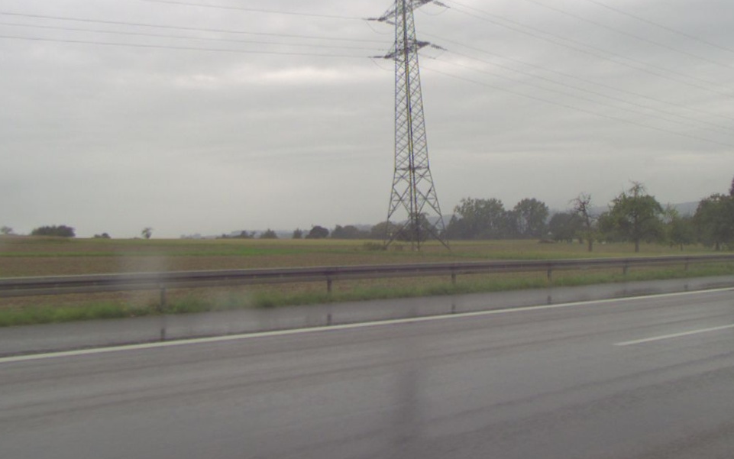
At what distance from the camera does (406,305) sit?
50.8ft

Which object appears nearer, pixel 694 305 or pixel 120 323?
pixel 120 323

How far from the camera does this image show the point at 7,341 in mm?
12557

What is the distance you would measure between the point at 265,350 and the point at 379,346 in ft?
4.61

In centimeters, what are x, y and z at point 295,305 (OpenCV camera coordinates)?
(-138, 143, 1475)

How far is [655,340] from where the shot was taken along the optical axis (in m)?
9.97

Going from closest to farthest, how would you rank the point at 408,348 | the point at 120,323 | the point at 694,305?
the point at 408,348 < the point at 120,323 < the point at 694,305

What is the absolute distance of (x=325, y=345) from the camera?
9746 millimetres

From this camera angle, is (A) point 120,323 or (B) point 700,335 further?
(A) point 120,323

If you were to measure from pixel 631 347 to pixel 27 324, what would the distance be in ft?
30.3

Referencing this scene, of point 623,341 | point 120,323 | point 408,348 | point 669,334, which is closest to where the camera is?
point 408,348

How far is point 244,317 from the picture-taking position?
42.0 feet

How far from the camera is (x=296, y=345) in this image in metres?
9.67

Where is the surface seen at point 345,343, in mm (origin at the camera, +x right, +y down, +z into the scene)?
(-274, 1415, 9835)

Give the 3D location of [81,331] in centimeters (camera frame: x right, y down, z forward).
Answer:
(-422, 146, 1125)

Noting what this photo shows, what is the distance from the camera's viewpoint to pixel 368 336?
1059 centimetres

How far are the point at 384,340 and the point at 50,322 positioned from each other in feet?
18.7

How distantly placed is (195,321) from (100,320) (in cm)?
160

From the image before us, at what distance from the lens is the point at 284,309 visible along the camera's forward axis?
14263 millimetres

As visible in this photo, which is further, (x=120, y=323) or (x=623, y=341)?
(x=120, y=323)

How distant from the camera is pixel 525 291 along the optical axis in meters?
18.3

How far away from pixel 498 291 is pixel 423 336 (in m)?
8.55

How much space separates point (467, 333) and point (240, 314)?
4.48m
